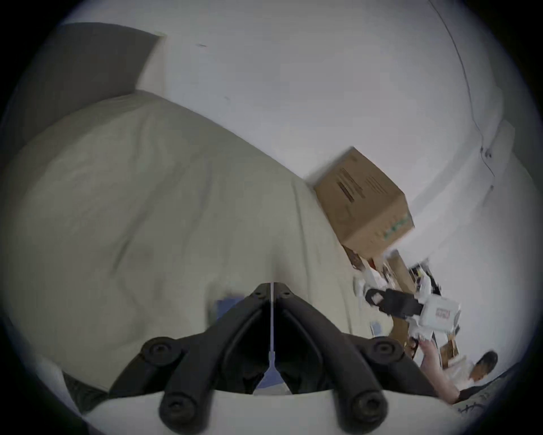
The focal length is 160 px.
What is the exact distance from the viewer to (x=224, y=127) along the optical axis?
89.4 centimetres

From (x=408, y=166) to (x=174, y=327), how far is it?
2128mm

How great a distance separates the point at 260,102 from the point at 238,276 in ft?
3.16

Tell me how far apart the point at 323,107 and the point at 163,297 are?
121.6cm

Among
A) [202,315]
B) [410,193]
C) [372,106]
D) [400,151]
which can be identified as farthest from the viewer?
[410,193]

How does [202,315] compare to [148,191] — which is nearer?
[202,315]

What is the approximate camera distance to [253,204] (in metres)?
0.56

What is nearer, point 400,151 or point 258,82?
point 258,82

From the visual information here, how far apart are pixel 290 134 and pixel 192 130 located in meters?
0.64

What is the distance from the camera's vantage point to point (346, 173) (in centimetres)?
109.5

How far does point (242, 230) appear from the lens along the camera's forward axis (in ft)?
1.44

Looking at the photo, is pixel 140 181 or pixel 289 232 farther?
pixel 289 232

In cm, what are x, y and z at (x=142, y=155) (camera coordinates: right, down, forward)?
(-36.7, -17.8, 33.8)

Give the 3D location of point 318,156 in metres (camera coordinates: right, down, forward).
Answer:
(0.361, -0.477, 1.150)

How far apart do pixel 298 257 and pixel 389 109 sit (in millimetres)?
1367

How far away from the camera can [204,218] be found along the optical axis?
14.58 inches

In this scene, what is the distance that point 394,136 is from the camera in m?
1.04

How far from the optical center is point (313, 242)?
0.67m

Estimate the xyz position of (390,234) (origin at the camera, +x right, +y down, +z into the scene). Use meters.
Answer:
(0.854, 0.117, 0.951)

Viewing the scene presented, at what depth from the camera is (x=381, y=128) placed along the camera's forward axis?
99.2 cm

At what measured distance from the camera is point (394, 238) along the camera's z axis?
101.3cm

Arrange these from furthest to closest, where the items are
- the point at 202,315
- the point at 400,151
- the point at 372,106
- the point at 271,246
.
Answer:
the point at 400,151
the point at 372,106
the point at 271,246
the point at 202,315

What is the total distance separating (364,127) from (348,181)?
48.3cm
